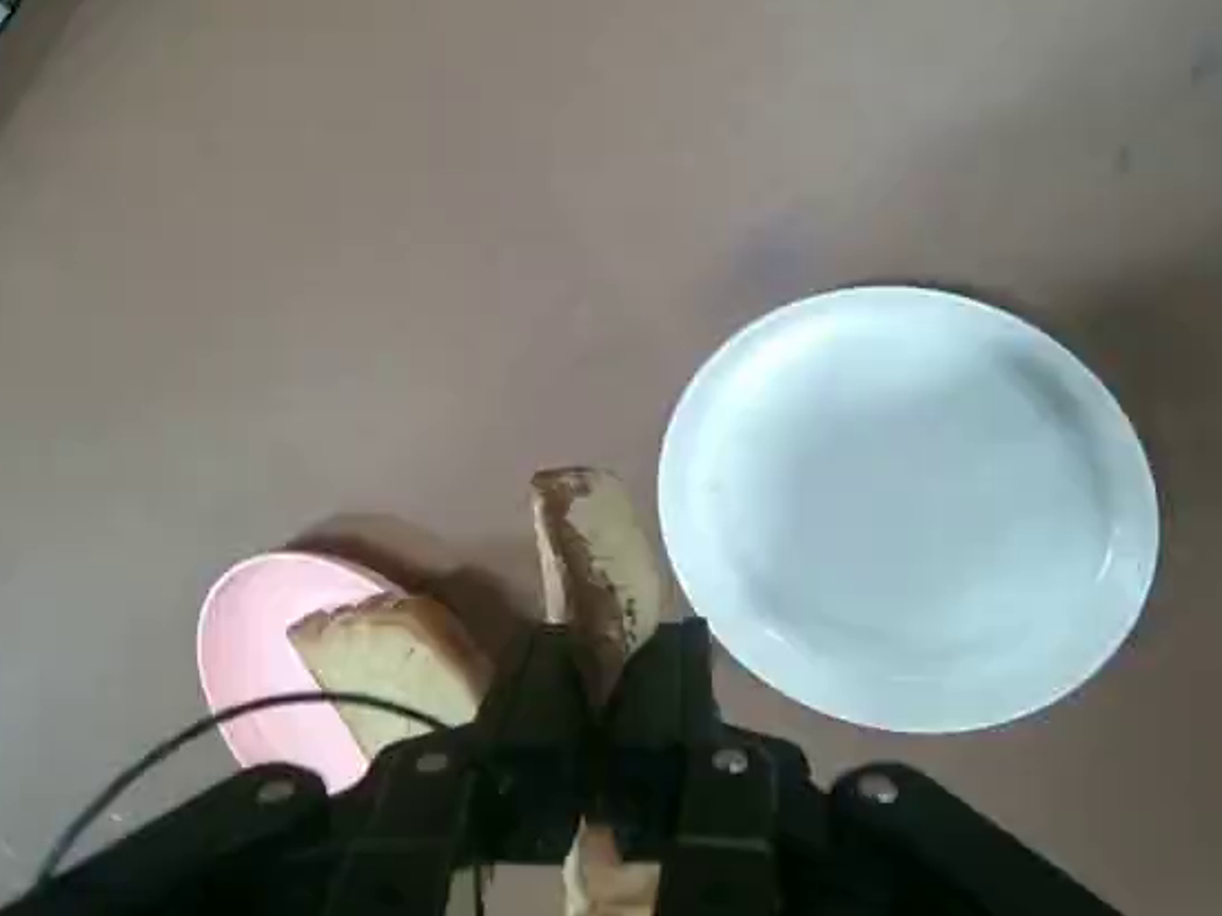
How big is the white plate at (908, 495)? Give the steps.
Real size: about 18.4 cm
Edges: (659, 509), (1156, 509)
Size in pixels = 1156 - 659 = 497 px
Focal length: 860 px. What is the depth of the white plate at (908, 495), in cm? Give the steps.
Depth = focal length * real size / size in pixels = 860 * 18.4 / 497 = 31.8 cm
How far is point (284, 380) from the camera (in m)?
0.44
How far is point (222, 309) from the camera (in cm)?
44.3
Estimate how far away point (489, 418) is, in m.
0.40
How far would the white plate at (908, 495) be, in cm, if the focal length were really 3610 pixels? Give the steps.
Depth = focal length * real size / size in pixels = 3610 * 18.4 / 497 = 133.6 cm
